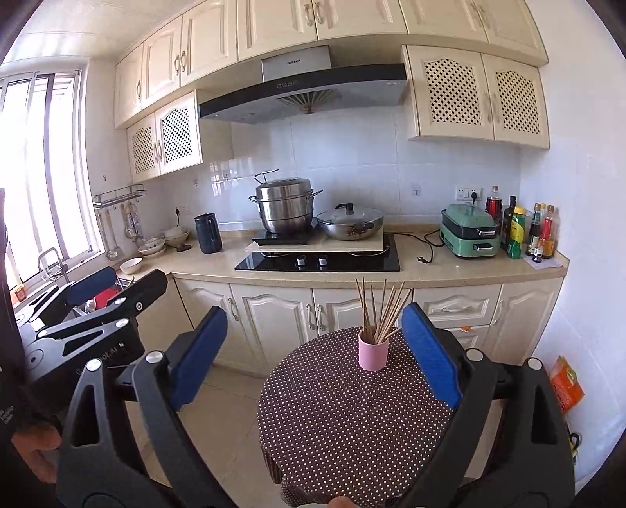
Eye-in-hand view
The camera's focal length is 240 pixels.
What's the range from the camera to the surface at column 202, row 245? In centimeters, please.
=> About 133 cm.
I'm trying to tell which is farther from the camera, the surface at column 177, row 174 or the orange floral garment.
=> No orange floral garment in view, so I can't say.
How far from the camera would you say the surface at column 285, row 160 is? In centimeters, please.
=> About 138 cm.
Give the depth of the small pink cylindrical cup relative to the camera. In centimeters, please.
=> About 55 cm.
